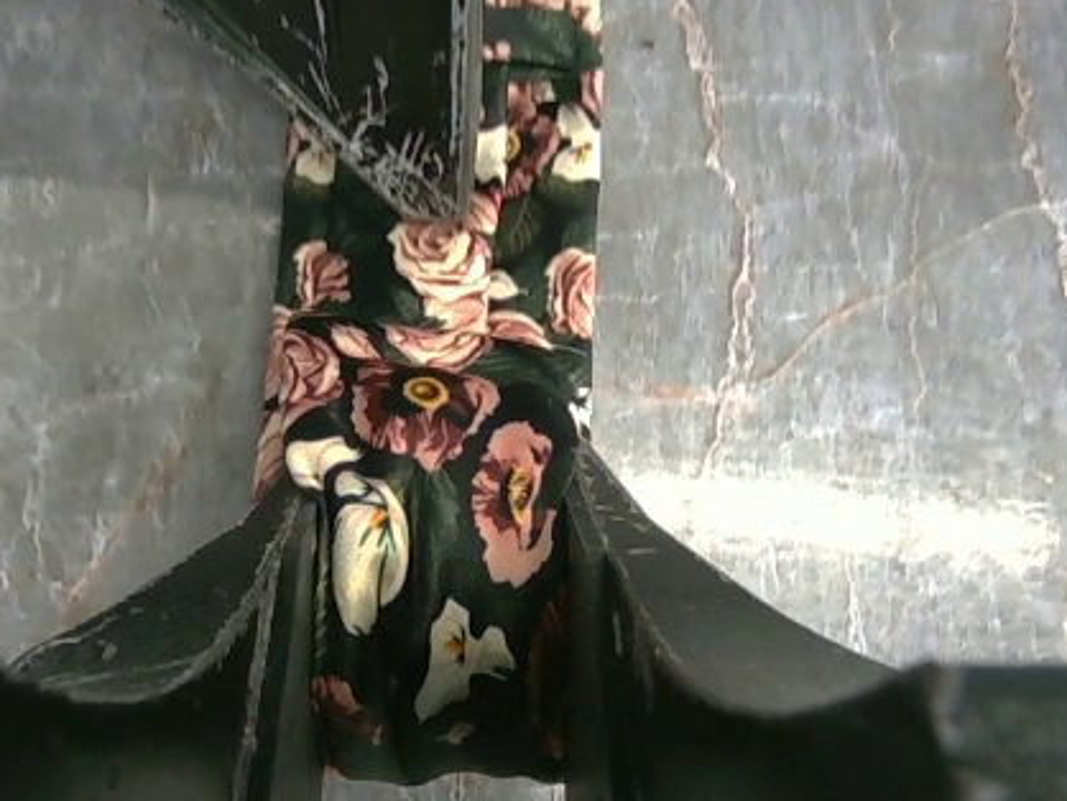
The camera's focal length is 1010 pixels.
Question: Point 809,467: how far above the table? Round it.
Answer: about 0 in

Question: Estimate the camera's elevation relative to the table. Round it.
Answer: about 7 in

